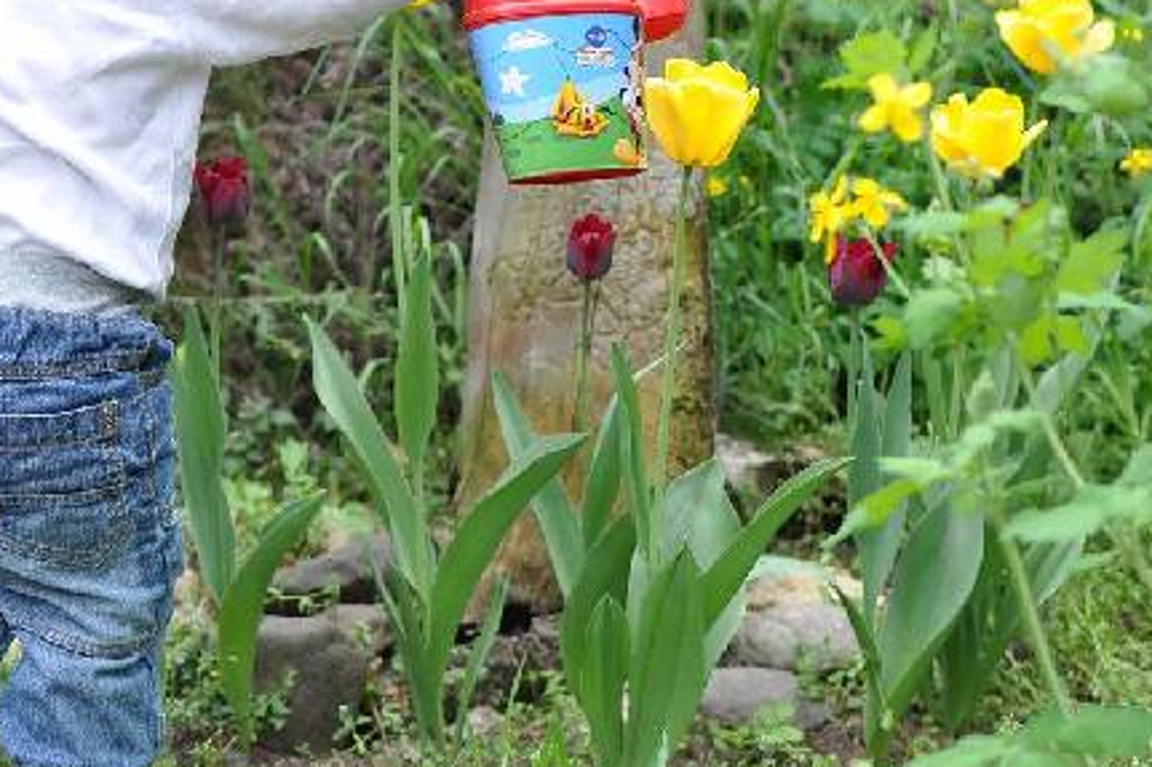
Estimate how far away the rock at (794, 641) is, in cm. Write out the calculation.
Opposite edges: (729, 649), (860, 649)
Actual span ≈ 18.0 cm
Span in pixels = 860 - 729 = 131 px
Focal length ≈ 2480 px
Distance = focal length · actual span / span in pixels = 2480 · 18.0 / 131 = 340.8 cm
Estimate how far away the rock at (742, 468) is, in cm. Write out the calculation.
Opposite edges: (746, 441), (746, 500)
Actual span ≈ 9.0 cm
Span in pixels = 500 - 441 = 59 px
Distance = focal length · actual span / span in pixels = 2480 · 9.0 / 59 = 378.3 cm
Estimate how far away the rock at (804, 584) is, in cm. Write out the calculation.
Opposite edges: (747, 585), (861, 585)
Actual span ≈ 16.1 cm
Span in pixels = 861 - 747 = 114 px
Distance = focal length · actual span / span in pixels = 2480 · 16.1 / 114 = 350.2 cm
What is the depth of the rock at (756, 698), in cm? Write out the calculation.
Opposite edges: (701, 699), (827, 707)
Actual span ≈ 16.1 cm
Span in pixels = √((827 - 701)² + (707 - 699)²) = 126 px
Distance = focal length · actual span / span in pixels = 2480 · 16.1 / 126 = 316.9 cm
